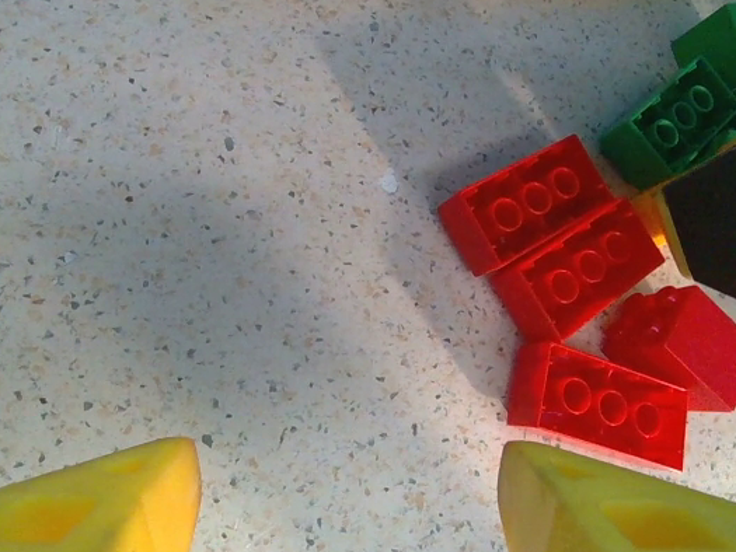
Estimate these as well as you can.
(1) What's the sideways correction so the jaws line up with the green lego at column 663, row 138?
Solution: Right 5.5 in.
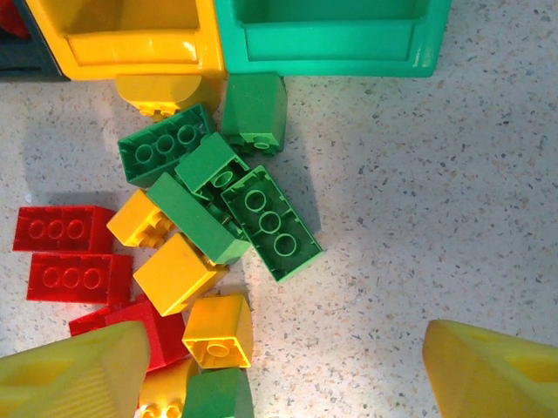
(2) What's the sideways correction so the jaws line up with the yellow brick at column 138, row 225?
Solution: Left 3.5 in.
